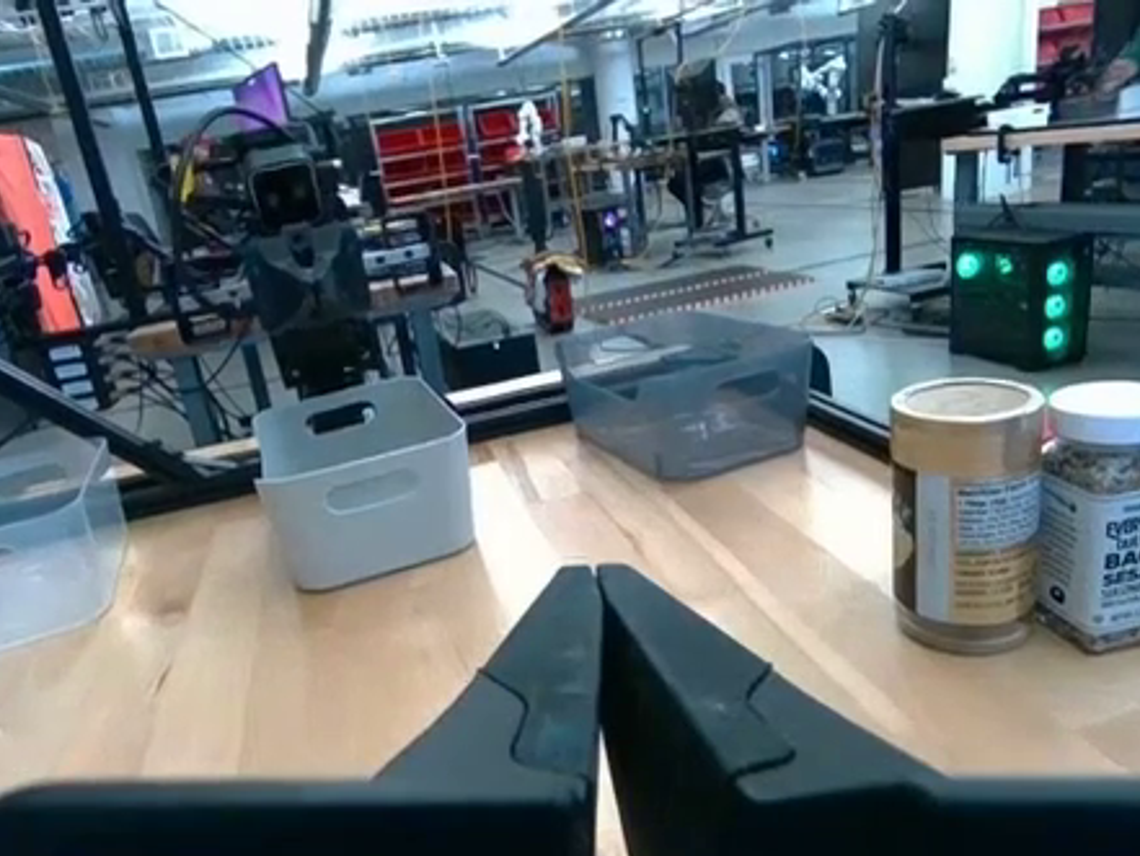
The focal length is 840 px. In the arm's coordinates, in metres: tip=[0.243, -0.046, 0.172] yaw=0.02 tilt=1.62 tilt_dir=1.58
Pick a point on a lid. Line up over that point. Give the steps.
Lid: at (1105, 412)
Going straight down, the gripper lands: below the picture
Error right in the picture ≈ 0.215 m
Error up in the picture ≈ 0.219 m
Picture right, in the arm's axes = (cos(yaw), sin(yaw)) = (cos(0.02), sin(0.02)) = (1.000, 0.020)
Picture up, in the arm's axes = (-sin(yaw), cos(yaw)) = (-0.020, 1.000)
Move = error right × picture right + error up × picture up = 0.215 × (1.000, 0.020) + 0.219 × (-0.020, 1.000) = (0.211, 0.223) m
Target = tip + move = (0.243, -0.046) + (0.211, 0.223) = (0.454, 0.177) m
Distance to move = √(0.211² + 0.223²) = 0.307 m
Lined up already (within 0.02 m)? 0.307 ≥ 0.02, so no
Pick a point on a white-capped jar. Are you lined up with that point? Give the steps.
White-capped jar: at (1115, 464)
Going straight down, the gripper lands: below the picture
Error right in the picture ≈ 0.220 m
Error up in the picture ≈ 0.219 m
Picture right, in the arm's axes = (cos(yaw), sin(yaw)) = (cos(0.02), sin(0.02)) = (1.000, 0.020)
Picture up, in the arm's axes = (-sin(yaw), cos(yaw)) = (-0.020, 1.000)
Move = error right × picture right + error up × picture up = 0.220 × (1.000, 0.020) + 0.219 × (-0.020, 1.000) = (0.216, 0.223) m
Target = tip + move = (0.243, -0.046) + (0.216, 0.223) = (0.459, 0.177) m
Distance to move = √(0.216² + 0.223²) = 0.310 m
Lined up (within 0.02 m)? 0.310 ≥ 0.02, so no
